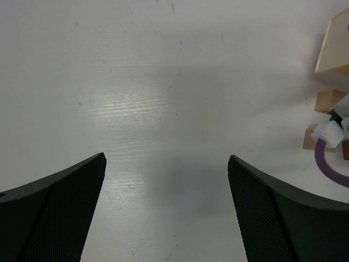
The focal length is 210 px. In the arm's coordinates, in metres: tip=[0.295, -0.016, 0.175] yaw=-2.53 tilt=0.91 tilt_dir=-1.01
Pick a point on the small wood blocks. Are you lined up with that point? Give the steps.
Small wood blocks: at (330, 100)
Where the gripper would land if it went straight down: (163, 147)
Error right in the image ≈ 0.242 m
Error up in the image ≈ 0.071 m
Image right, in the arm's axes = (cos(yaw), sin(yaw)) = (cos(-2.53), sin(-2.53)) = (-0.819, -0.574)
Image up, in the arm's axes = (-sin(yaw), cos(yaw)) = (0.574, -0.819)
Move = error right · image right + error up · image up = 0.242 · (-0.819, -0.574) + 0.071 · (0.574, -0.819) = (-0.157, -0.197) m
New position = tip + move = (0.295, -0.016) + (-0.157, -0.197) = (0.138, -0.213) m
Distance to move = √((-0.157)² + (-0.197)²) = 0.252 m
Lined up (within 0.02 m)? 0.252 ≥ 0.02, so no
